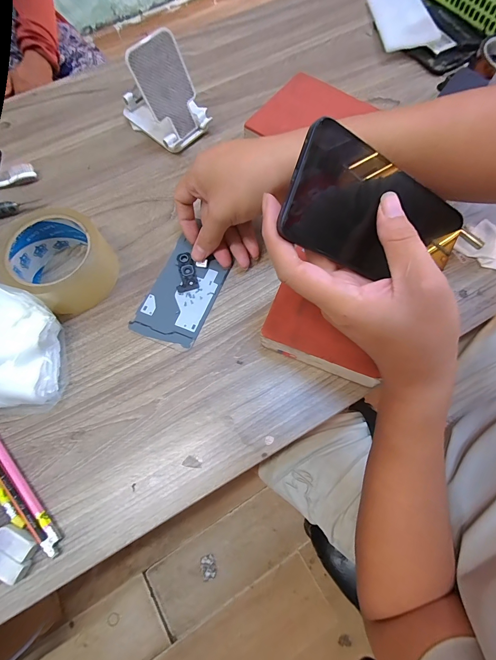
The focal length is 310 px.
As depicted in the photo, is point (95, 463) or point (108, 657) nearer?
point (95, 463)

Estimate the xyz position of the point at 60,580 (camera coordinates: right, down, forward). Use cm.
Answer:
(-15.2, 20.4, 25.2)

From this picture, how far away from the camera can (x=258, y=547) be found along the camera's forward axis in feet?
2.862

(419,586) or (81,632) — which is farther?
(81,632)

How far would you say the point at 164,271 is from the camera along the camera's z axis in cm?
34.8

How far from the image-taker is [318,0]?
0.514 m

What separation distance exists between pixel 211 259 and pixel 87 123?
0.950ft

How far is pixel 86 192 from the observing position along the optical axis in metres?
0.390

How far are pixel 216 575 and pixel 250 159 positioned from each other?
1024 mm

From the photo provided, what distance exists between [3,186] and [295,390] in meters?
0.428

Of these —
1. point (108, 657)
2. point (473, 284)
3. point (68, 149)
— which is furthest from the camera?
point (108, 657)

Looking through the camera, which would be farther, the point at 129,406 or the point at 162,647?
the point at 162,647

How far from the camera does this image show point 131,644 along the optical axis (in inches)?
31.45

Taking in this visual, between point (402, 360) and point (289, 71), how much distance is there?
0.464 meters

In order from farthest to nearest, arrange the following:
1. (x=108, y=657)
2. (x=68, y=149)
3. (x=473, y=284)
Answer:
(x=108, y=657)
(x=68, y=149)
(x=473, y=284)

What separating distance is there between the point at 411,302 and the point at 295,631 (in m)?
1.035

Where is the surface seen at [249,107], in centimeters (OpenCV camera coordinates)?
(0.3, -30.6, 43.0)

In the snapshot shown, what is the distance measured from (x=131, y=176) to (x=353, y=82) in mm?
339

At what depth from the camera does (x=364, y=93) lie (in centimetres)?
42.9

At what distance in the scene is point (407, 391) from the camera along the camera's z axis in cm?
22.5

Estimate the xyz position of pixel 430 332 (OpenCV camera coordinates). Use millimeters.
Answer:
(120, 2, 199)

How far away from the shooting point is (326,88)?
0.372 m

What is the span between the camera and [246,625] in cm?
81.9
